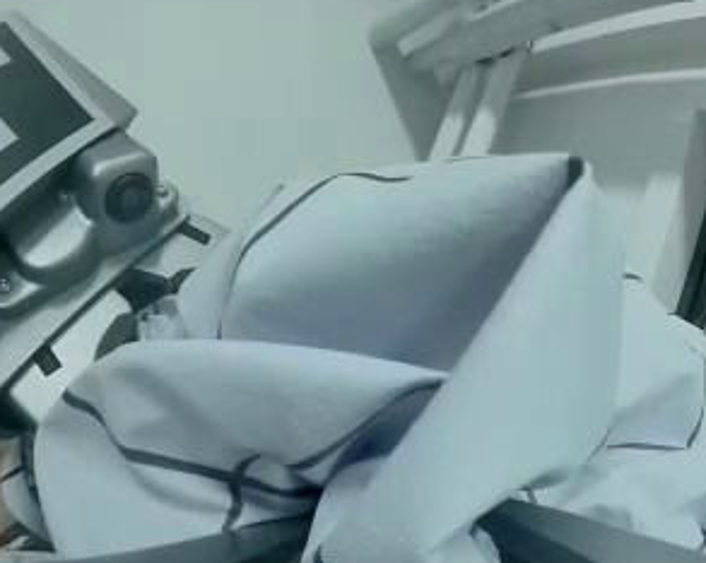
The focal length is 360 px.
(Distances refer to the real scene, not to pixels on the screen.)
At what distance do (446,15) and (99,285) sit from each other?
149.1cm

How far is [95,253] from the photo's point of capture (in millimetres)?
109

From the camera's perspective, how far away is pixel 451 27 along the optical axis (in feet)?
3.763

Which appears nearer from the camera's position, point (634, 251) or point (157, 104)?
point (634, 251)

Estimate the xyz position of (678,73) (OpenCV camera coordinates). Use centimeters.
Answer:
(87.4, -61.3, 70.2)

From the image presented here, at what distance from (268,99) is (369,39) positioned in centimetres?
50.0

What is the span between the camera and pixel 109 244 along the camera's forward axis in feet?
0.371

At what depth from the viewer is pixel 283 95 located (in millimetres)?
1282

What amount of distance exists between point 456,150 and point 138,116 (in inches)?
42.21

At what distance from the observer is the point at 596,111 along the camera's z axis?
0.936 m

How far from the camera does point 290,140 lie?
4.341ft

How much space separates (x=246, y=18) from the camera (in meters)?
1.171

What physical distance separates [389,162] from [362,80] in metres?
0.349

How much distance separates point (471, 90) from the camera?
3.932 feet

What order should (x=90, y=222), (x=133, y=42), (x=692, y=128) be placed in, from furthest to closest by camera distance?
(x=133, y=42), (x=692, y=128), (x=90, y=222)

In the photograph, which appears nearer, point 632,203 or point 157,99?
point 632,203

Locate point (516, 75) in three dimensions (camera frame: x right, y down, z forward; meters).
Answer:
(0.534, -0.718, 1.081)

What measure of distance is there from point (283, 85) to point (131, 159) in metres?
1.367

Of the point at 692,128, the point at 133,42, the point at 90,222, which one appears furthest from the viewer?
the point at 133,42

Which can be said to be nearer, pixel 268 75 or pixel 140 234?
pixel 140 234

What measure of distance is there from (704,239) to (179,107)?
1.689 m

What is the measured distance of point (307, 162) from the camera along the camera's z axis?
136.4cm

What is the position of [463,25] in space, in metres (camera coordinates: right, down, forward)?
(0.353, -0.902, 1.093)
